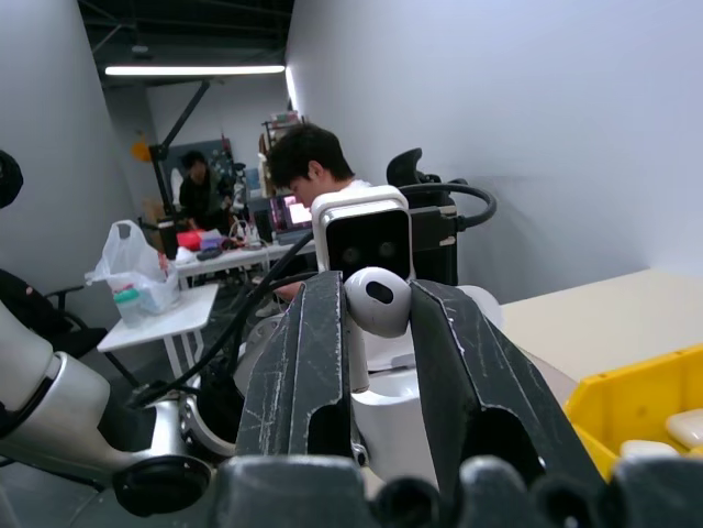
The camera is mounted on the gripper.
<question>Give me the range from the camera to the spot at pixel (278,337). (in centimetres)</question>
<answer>7.2 centimetres</answer>
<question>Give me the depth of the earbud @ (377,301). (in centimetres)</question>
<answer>9.6 centimetres</answer>
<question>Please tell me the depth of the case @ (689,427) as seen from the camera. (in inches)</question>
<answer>14.4 inches</answer>
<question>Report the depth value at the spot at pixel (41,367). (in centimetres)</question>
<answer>26.3 centimetres</answer>
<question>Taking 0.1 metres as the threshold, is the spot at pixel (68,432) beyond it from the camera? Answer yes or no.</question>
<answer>Yes</answer>
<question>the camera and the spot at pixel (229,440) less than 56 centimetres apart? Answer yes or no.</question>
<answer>Yes</answer>
